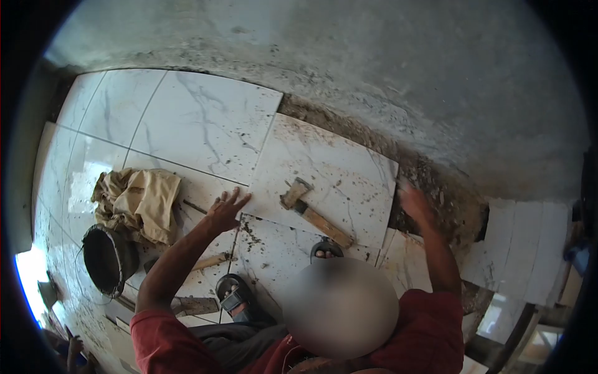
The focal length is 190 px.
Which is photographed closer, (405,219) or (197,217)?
(197,217)

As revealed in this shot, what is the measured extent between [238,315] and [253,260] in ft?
0.62

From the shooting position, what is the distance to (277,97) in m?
0.59

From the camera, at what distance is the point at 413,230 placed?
2.416 feet

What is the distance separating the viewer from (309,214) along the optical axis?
0.56m

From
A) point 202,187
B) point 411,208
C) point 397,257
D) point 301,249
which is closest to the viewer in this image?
point 411,208

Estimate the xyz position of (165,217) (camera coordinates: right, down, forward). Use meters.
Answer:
(-0.399, 0.063, 0.443)

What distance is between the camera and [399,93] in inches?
15.29

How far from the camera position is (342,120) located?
657 mm

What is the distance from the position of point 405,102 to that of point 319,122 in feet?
1.00

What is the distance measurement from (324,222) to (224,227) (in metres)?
0.29

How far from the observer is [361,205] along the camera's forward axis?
63.9cm

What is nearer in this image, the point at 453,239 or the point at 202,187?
the point at 202,187

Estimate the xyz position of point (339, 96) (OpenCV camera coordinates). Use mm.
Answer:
(107, -302, 525)

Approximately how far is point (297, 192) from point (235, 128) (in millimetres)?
287

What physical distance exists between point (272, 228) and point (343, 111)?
463 millimetres

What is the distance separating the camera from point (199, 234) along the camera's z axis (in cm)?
36.4

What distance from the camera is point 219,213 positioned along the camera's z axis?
0.43m

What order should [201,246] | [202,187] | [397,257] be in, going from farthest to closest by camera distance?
[397,257], [202,187], [201,246]

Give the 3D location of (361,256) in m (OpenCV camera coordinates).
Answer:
(0.204, 0.220, 0.642)

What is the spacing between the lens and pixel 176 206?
0.51m

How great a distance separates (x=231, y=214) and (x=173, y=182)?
0.21m

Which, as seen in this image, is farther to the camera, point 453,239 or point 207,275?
point 453,239
